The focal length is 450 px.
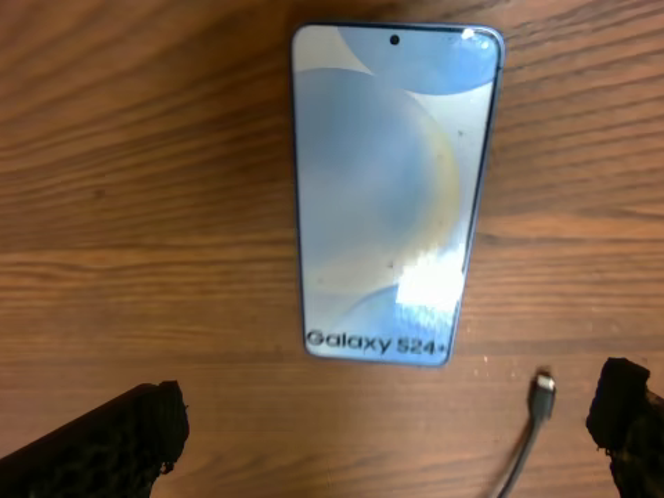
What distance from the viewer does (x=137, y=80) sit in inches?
7.18

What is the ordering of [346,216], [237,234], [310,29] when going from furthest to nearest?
[237,234]
[346,216]
[310,29]

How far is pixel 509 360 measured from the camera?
9.02 inches

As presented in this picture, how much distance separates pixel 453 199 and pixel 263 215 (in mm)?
84

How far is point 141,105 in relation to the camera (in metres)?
0.187

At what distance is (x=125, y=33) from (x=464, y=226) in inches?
5.89

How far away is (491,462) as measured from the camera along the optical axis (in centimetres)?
27.5

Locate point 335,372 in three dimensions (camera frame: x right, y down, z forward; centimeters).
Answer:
(0.3, 6.9, 25.1)

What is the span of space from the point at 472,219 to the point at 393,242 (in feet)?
0.114

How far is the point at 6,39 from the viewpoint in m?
0.181

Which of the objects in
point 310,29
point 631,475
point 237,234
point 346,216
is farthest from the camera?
point 237,234

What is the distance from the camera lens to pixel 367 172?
179 mm

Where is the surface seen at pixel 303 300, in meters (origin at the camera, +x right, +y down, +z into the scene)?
(-0.013, 0.025, 0.218)

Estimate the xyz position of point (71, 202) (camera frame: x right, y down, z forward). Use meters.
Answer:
(-0.119, -0.021, 0.217)

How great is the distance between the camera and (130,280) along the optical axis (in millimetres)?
237

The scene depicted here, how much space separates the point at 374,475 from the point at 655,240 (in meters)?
0.224

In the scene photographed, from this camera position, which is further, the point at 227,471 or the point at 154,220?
the point at 227,471

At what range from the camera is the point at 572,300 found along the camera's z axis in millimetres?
205

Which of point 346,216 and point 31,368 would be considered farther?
point 31,368

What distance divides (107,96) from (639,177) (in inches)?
8.52

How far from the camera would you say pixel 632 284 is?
0.195 meters

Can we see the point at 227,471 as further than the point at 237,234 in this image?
Yes

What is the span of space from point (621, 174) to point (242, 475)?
0.297 m
